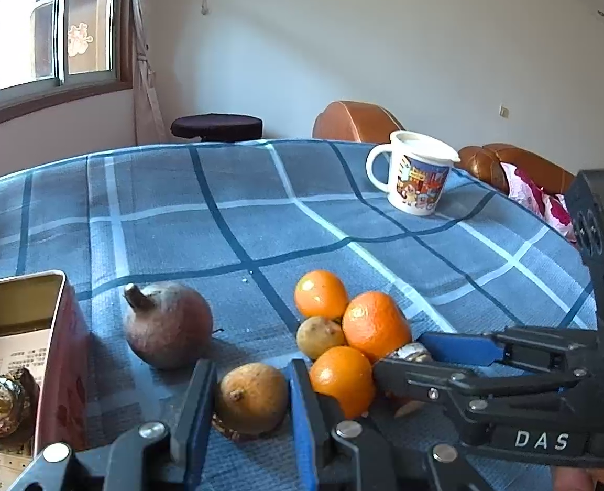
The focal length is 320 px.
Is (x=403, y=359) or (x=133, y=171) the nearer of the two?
(x=403, y=359)

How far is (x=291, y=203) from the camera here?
0.38 meters

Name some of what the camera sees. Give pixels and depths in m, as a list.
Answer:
- small round brown fruit (252, 396): 0.095 m

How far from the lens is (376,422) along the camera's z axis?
153 millimetres

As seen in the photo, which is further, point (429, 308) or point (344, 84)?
point (344, 84)

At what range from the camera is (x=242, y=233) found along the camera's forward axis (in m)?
0.31

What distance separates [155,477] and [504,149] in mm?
2896

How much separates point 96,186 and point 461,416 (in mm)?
369

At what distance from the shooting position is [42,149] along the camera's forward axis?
1.09 m

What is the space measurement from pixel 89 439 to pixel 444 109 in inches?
111.26

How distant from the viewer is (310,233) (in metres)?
0.32

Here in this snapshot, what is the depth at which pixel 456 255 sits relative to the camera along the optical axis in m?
0.34

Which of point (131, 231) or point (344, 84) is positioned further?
point (344, 84)

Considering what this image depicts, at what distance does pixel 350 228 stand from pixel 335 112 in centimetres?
136.9

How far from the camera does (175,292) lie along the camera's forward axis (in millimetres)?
156

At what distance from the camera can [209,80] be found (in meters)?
2.17

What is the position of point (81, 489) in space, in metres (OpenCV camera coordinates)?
(-0.051, 0.058, 0.046)

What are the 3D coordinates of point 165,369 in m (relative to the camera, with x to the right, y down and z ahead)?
(-0.076, 0.069, 0.157)
